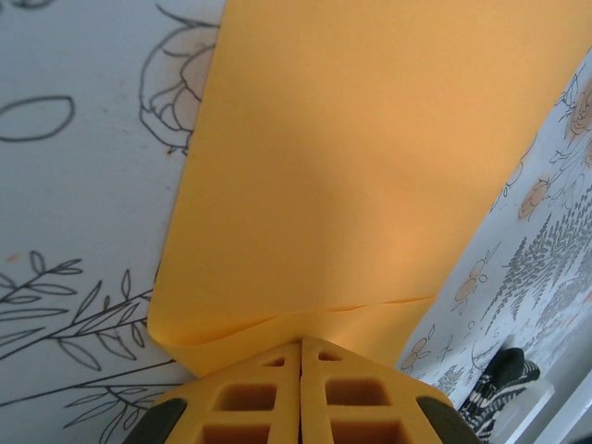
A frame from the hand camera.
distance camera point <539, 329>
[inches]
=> Maybe 12.2 inches.
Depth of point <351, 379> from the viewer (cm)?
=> Looks like 7.1 centimetres.
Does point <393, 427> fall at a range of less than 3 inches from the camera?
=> Yes.
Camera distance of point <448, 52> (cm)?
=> Roughly 7.3 centimetres from the viewpoint.
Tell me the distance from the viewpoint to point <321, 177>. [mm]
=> Depth: 69 millimetres.
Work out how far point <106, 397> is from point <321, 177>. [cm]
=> ~5.5 centimetres
